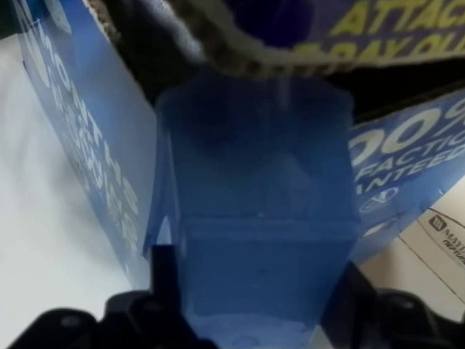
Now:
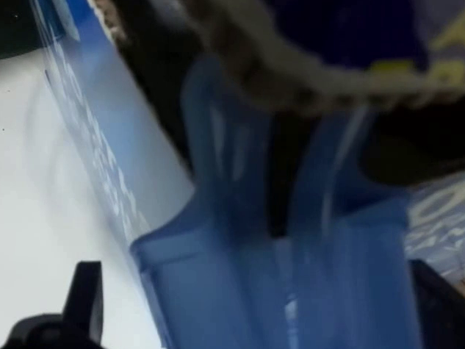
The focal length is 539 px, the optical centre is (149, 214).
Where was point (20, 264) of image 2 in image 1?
[4, 233]
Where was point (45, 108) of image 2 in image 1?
[19, 91]
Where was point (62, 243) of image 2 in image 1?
[41, 213]
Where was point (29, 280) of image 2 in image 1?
[13, 247]
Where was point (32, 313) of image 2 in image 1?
[17, 276]
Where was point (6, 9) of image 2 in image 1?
out of view
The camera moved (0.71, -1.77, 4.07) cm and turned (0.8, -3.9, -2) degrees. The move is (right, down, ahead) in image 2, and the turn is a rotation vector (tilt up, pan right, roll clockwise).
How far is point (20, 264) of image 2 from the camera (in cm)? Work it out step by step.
Match in image 1: (4, 233)
Lens distortion: small
Without the rotation = (4, 233) rotated by (-0.8, 3.9, 2) degrees = (42, 236)
Parallax in y = 236 - 264 = -28 px
Pixels from centre = 236 - 214 = 22 px
Depth = (focal length · move down - pixels from centre · move ahead) / parallax = (539 · (-1.77) - 22 · 4.07) / (-28) = (-954.03 - 89.54) / (-28) = -1043.57 / (-28) = 37.3 cm
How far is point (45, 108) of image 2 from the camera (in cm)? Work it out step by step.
Match in image 1: (19, 91)
Lens distortion: small
Without the rotation = (19, 91) rotated by (-0.8, 3.9, 2) degrees = (62, 97)
Parallax in x = 62 - 45 = 17 px
Pixels from centre = 62 - 149 = -87 px
Depth = (focal length · move right - pixels from centre · move ahead) / parallax = (539 · 0.71 - (-87) · 4.07) / 17 = (382.69 - (-354.09)) / 17 = 736.78 / 17 = 43.3 cm
